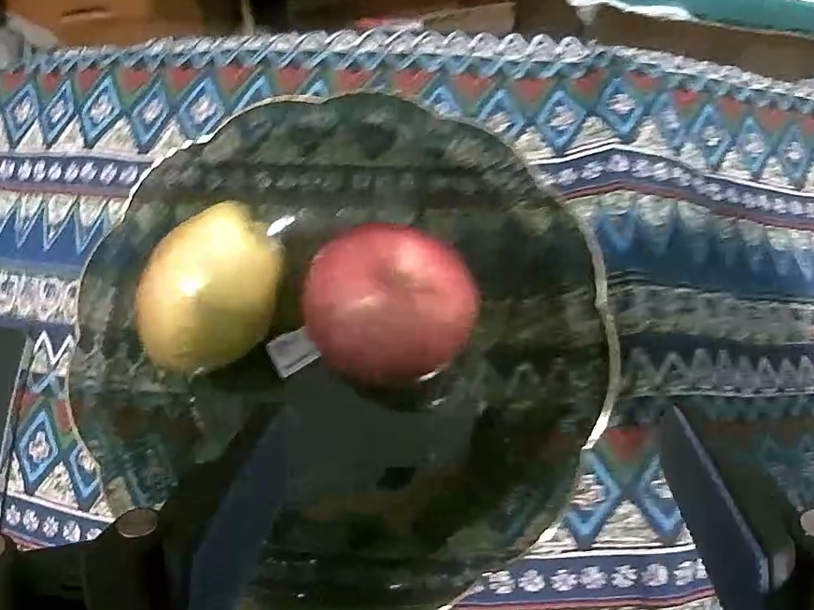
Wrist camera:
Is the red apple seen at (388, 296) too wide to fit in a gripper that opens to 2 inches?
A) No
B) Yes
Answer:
B
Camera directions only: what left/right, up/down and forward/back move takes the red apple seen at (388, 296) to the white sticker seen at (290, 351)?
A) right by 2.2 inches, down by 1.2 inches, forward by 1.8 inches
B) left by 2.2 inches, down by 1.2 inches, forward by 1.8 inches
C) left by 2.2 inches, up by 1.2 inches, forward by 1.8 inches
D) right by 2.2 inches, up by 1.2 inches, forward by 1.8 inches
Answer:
B
